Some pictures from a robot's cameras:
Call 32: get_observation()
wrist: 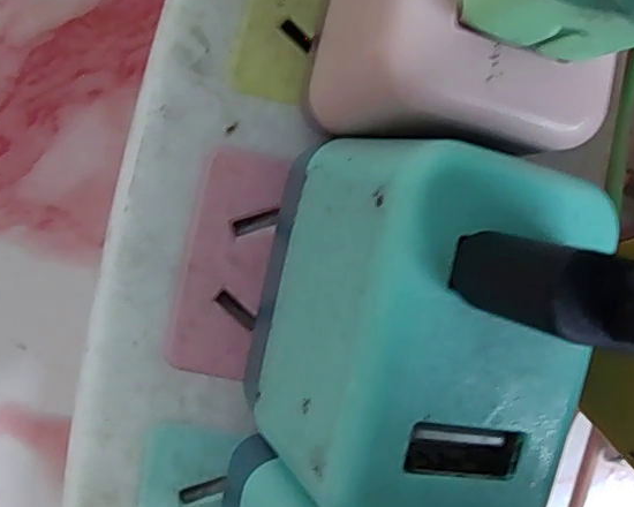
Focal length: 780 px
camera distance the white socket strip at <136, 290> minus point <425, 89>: 3.4 cm
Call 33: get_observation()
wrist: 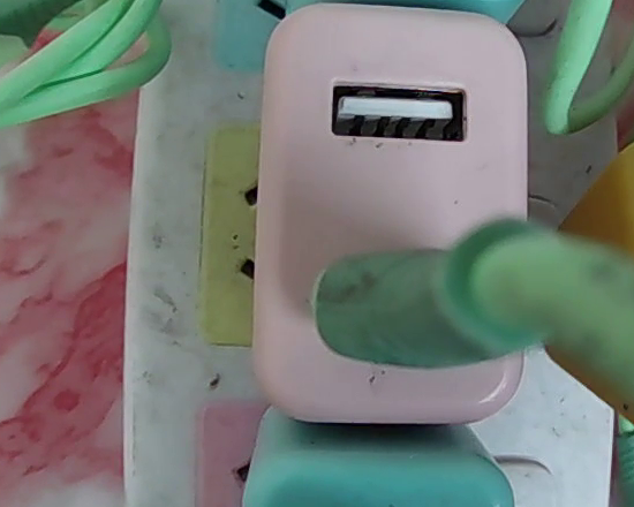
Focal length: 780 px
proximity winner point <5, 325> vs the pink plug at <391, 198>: The pink plug at <391, 198>
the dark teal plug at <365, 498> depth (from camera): 7.0 cm
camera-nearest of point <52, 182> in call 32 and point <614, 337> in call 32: Point <614, 337> in call 32
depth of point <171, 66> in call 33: 12.9 cm
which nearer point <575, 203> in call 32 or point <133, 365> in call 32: Point <575, 203> in call 32
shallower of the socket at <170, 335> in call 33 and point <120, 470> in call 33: The socket at <170, 335> in call 33
